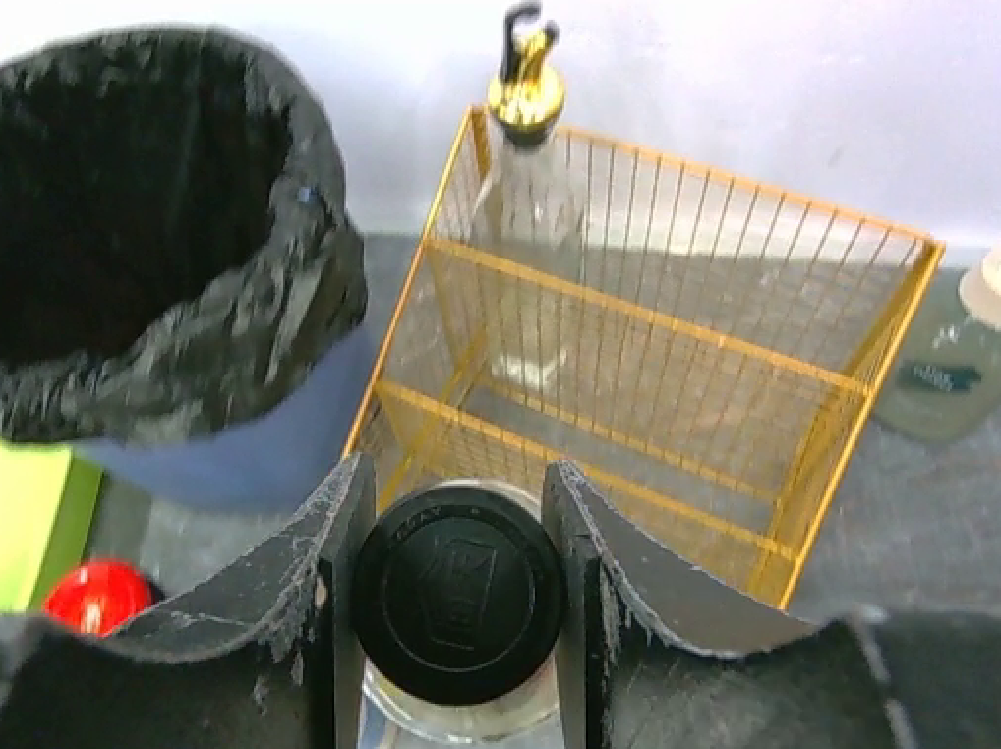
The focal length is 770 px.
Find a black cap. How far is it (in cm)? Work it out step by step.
Pixel: (459, 588)
Edge pixels: (458, 486), (458, 704)
Apparent size = 704 − 486 = 218 px
Real size ≈ 3.1 cm
Distance = focal length × real size ÷ apparent size = 770 × 3.1 ÷ 218 = 10.9 cm
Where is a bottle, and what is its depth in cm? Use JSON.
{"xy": [978, 341], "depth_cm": 45.3}
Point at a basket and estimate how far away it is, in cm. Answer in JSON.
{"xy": [738, 313], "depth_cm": 62.7}
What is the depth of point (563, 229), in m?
0.41
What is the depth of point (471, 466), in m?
0.56
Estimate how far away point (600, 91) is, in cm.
57.6
